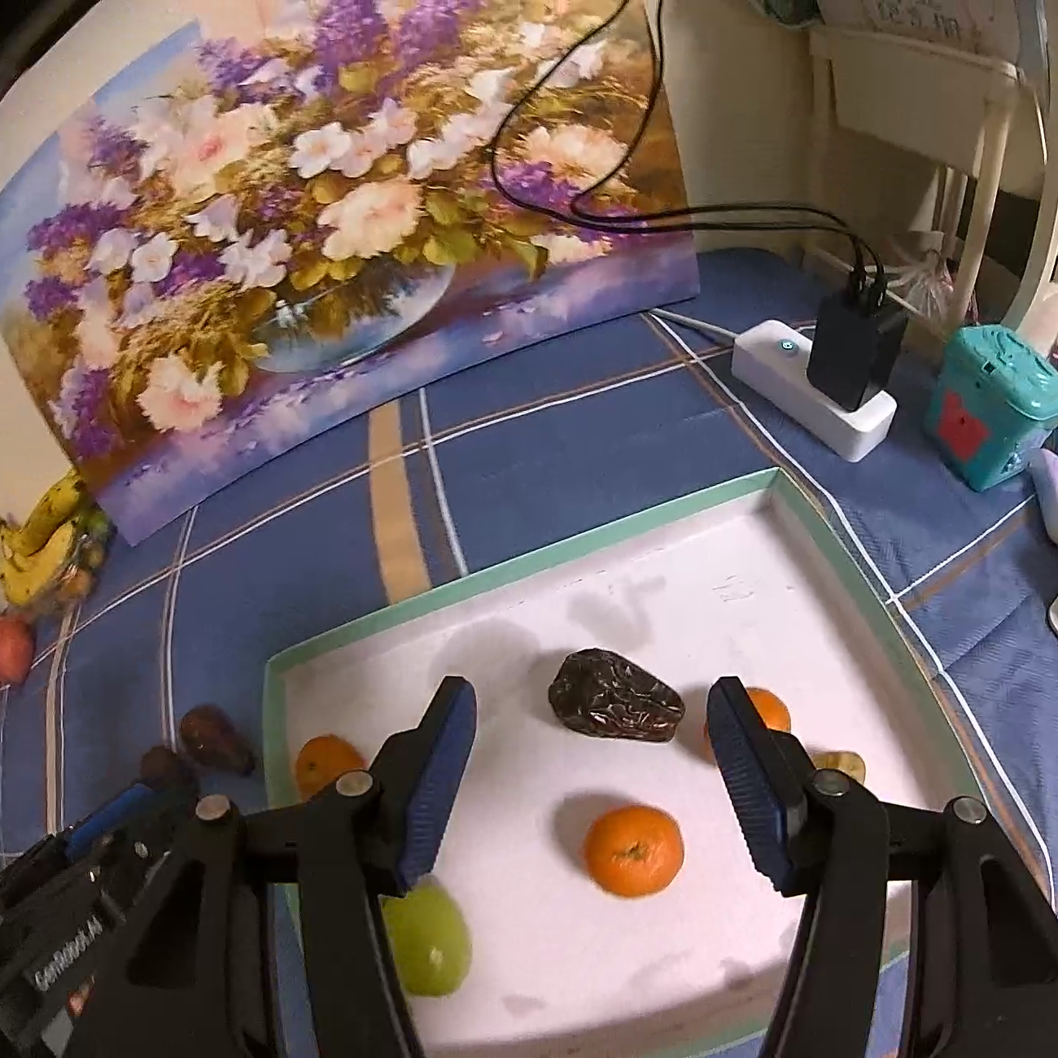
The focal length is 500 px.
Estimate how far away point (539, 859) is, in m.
0.187
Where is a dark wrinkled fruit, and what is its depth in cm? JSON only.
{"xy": [207, 736], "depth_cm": 20.8}
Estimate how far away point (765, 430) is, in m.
0.301
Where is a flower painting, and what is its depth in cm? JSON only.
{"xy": [271, 233], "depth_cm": 24.3}
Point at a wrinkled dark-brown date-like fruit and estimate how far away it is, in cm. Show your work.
Location: (601, 696)
Edges: (558, 672), (674, 733)
Size in the image = √((674 − 558)² + (733 − 672)²) = 131 px
Actual size ≈ 5.4 cm
Distance from the camera = focal length × actual size ÷ size in the image = 500 × 5.4 ÷ 131 = 20.6 cm
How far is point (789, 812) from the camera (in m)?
0.066
